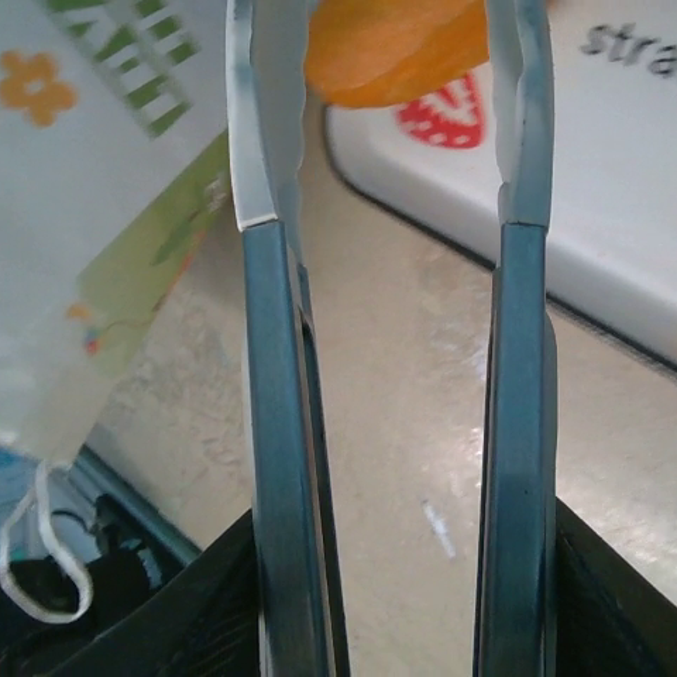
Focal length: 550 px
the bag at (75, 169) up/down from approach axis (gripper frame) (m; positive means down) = -0.03
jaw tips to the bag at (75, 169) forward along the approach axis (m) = 0.15
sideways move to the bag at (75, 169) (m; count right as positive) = -0.13
